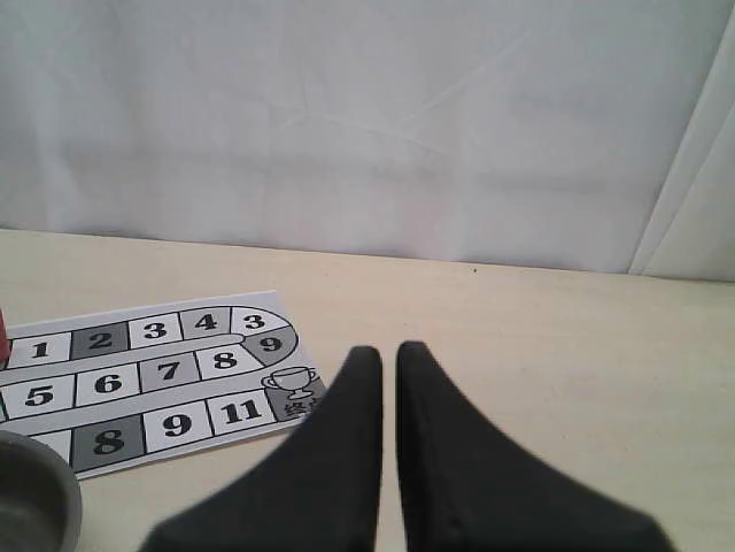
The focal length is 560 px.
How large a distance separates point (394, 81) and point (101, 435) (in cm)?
45.6

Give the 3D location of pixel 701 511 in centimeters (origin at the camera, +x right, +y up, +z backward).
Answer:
(22.6, -17.4, -38.5)

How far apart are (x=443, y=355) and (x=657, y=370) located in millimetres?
201

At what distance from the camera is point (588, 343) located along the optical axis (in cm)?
57.1

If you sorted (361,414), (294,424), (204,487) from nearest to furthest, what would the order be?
(361,414) → (204,487) → (294,424)

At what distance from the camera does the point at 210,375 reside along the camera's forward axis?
0.478m

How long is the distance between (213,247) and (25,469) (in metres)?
0.402

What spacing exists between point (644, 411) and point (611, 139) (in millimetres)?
325

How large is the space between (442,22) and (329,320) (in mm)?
341

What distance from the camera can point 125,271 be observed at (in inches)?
25.01

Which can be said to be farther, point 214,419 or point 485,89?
point 485,89

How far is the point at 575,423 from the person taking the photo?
0.457 m

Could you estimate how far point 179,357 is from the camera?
499 mm

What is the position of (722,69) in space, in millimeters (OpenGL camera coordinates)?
(391, 201, -626)

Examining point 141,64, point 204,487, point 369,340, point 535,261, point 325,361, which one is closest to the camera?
point 204,487

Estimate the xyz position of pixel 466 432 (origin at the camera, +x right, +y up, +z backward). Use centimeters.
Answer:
(1.4, -2.5, -7.9)

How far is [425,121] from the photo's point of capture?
658mm

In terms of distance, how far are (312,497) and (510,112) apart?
25.29 inches

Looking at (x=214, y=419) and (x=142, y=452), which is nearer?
(x=142, y=452)

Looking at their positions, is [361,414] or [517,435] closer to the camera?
[361,414]

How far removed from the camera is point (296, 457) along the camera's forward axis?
7.3 centimetres

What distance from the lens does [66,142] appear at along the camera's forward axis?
676 mm

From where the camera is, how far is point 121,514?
35.0 cm
